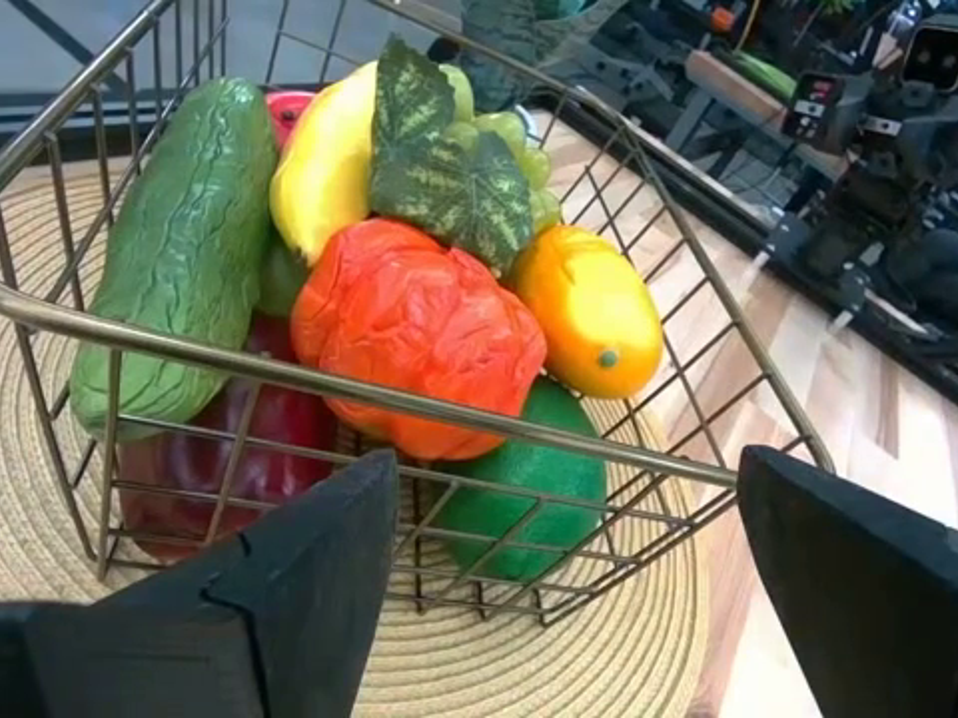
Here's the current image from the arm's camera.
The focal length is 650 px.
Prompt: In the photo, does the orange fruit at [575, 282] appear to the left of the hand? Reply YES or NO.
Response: NO.

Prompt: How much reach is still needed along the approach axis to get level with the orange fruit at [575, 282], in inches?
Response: 5.4in.

